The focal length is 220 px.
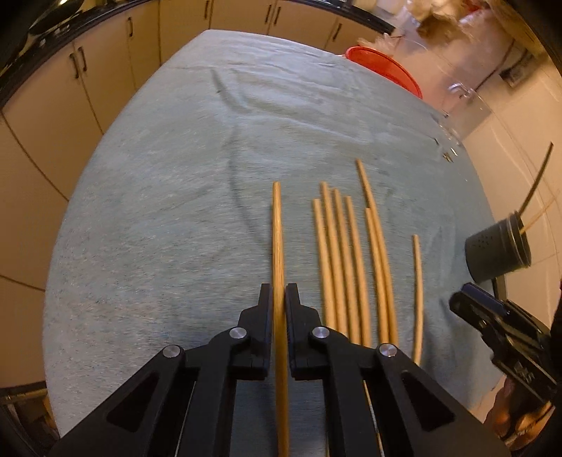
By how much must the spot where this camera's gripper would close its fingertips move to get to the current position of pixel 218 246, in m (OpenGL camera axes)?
(-0.042, 0.026, -0.017)

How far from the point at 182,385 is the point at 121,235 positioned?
12.5 cm

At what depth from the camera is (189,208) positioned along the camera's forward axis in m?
0.152

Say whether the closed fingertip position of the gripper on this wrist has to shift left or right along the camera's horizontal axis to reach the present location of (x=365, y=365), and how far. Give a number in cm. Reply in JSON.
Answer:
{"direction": "right", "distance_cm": 3.1}

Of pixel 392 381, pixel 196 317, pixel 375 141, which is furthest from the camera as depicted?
pixel 375 141

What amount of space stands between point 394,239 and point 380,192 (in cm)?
5.3

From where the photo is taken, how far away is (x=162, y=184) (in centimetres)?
15.3

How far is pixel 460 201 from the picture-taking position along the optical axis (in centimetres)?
27.1

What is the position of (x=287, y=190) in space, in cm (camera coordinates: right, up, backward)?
(0.7, 3.6, -17.9)

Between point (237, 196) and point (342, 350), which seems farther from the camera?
point (237, 196)

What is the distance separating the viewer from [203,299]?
0.434 feet

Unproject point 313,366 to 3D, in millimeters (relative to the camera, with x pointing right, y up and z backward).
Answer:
(12, -45, -63)

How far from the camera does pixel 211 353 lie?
6.4 cm

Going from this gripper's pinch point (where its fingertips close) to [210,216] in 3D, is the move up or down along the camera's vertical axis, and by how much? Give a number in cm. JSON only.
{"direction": "up", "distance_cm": 4.8}

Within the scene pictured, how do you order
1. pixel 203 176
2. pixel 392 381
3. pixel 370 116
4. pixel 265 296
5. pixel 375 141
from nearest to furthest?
pixel 392 381
pixel 265 296
pixel 203 176
pixel 375 141
pixel 370 116

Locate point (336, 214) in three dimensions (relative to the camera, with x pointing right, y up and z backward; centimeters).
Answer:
(5.0, 1.7, -18.3)

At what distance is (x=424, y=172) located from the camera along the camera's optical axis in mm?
257

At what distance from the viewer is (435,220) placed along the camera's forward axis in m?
0.225

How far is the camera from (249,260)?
15.0cm

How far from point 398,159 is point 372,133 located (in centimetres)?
5.0

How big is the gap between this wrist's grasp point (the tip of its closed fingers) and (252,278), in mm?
24

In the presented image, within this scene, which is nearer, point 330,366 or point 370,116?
point 330,366

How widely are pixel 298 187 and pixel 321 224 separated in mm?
38

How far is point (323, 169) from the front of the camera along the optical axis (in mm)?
199

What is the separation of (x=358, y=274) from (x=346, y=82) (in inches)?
13.16

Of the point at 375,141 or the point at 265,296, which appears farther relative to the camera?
the point at 375,141

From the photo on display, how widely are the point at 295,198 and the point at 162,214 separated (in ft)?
0.354
